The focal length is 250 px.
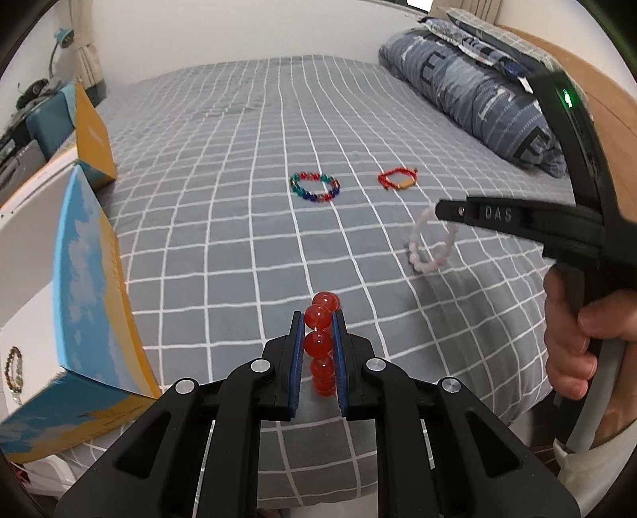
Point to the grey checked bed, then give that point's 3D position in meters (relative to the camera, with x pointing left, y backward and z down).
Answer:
(239, 223), at (0.086, -0.261, -0.042)

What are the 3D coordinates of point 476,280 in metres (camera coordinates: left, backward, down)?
(-0.188, -0.243, 0.022)

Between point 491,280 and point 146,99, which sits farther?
point 146,99

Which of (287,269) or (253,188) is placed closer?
(287,269)

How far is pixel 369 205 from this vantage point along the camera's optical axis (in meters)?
0.30

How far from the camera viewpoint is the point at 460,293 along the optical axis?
23.1 centimetres

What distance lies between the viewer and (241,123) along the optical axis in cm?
46.0

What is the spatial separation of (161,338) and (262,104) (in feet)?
2.03

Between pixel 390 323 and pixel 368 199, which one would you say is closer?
pixel 390 323

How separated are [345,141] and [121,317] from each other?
440 mm

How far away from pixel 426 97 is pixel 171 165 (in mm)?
940

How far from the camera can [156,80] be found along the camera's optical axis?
68.0 centimetres

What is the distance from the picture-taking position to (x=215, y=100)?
0.58 meters

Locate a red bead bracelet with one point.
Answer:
(321,343)

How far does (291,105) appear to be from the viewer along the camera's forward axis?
55.4 cm

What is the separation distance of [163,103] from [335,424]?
0.96 metres

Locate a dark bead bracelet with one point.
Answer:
(12, 371)

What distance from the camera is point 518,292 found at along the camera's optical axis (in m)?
0.23

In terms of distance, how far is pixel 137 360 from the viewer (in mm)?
145

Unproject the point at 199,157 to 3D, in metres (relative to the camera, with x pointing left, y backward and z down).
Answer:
(0.201, -0.357, -0.177)
